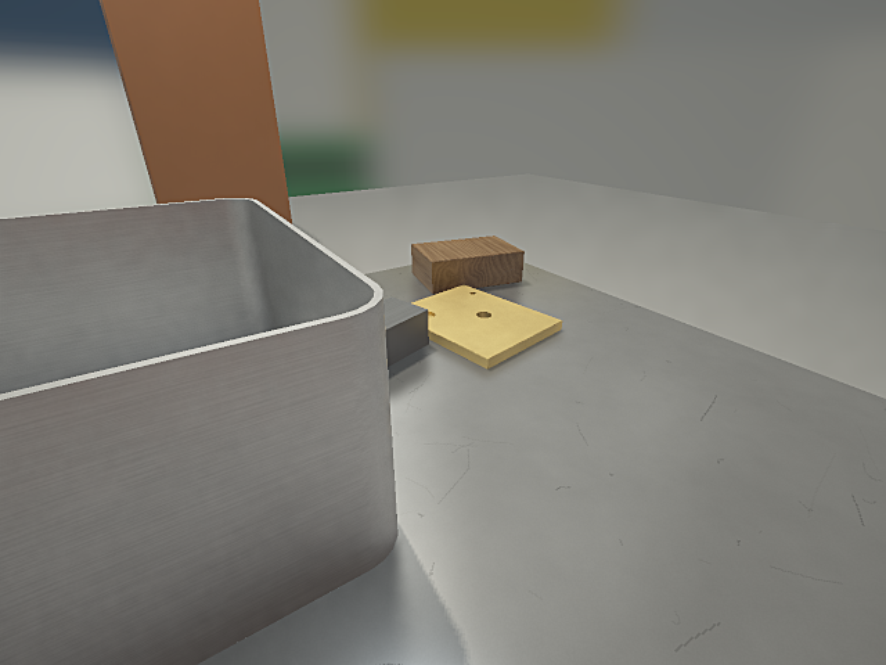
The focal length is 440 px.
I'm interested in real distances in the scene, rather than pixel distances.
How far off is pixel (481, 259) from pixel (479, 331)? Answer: 0.13 meters
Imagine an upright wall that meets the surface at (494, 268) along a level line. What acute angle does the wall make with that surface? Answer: 0 degrees
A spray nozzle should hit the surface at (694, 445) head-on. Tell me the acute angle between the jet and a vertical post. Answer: 0 degrees
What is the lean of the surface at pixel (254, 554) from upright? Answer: 0 degrees
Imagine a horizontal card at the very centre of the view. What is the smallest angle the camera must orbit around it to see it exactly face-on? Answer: 63 degrees
